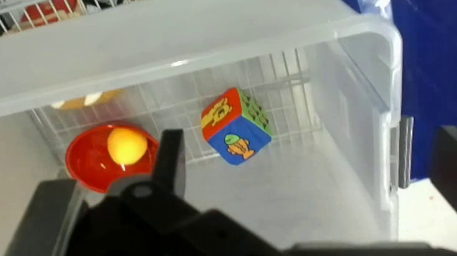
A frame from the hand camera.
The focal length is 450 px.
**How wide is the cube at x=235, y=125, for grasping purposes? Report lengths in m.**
Something like 0.100 m.

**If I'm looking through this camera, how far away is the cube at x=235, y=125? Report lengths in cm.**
Around 68.3 cm.

